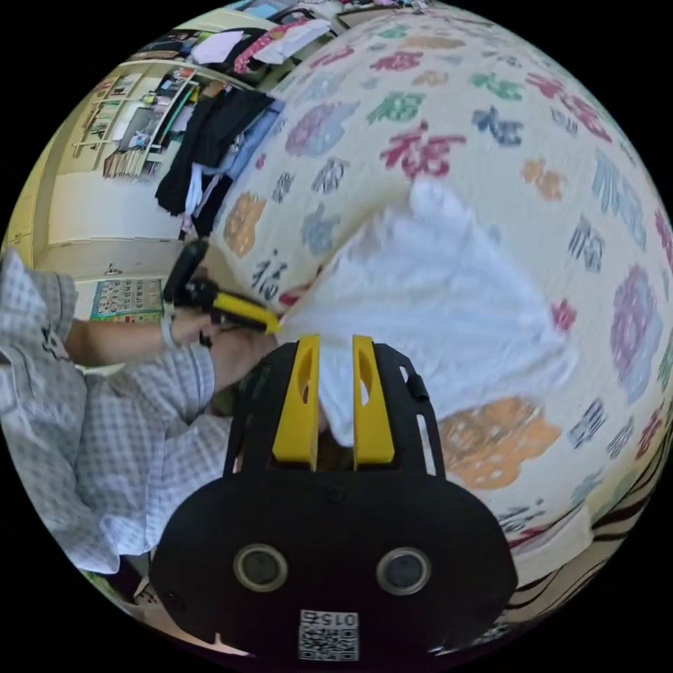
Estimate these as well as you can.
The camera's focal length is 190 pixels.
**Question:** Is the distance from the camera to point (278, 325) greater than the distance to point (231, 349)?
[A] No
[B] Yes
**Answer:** A

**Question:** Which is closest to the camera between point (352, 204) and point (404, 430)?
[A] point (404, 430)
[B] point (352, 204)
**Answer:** A

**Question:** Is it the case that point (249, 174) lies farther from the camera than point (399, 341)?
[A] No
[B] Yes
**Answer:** B

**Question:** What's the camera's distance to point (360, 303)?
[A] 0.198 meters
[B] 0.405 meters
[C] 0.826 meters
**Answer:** A

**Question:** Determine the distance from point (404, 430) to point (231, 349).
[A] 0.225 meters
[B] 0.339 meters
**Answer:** B

